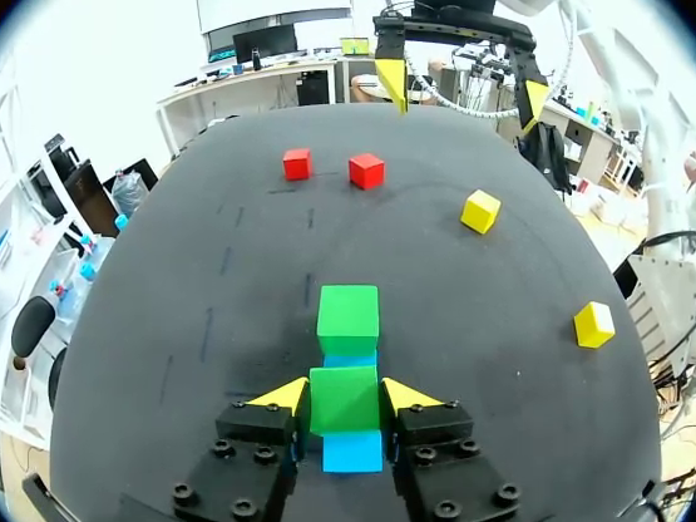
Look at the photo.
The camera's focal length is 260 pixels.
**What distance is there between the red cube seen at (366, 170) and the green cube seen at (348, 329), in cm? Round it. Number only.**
21

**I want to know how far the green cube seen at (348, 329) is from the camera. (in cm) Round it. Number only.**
13

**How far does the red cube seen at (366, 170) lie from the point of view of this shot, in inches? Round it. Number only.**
11

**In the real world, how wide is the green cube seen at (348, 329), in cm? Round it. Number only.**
3

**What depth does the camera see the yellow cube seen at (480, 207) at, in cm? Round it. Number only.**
23

